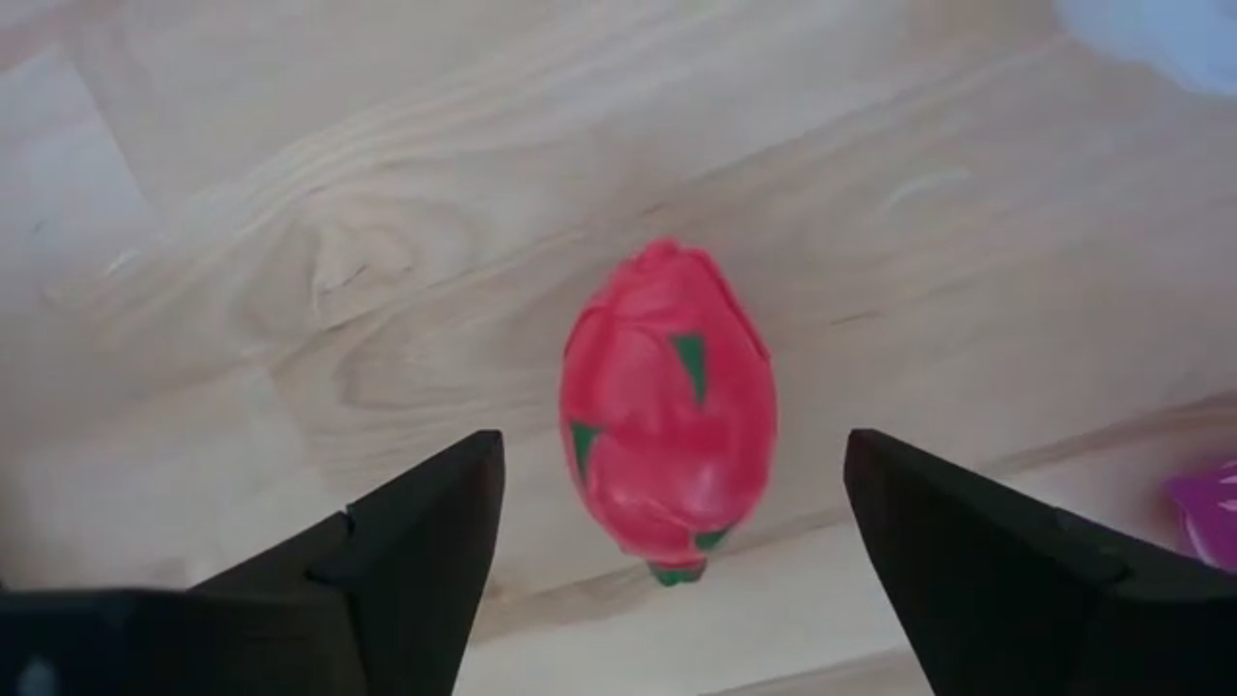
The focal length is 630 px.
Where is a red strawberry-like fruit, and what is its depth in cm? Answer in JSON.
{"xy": [665, 430], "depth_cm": 11.9}
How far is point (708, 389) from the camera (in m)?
0.12
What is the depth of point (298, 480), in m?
0.18
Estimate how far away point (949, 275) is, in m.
0.15
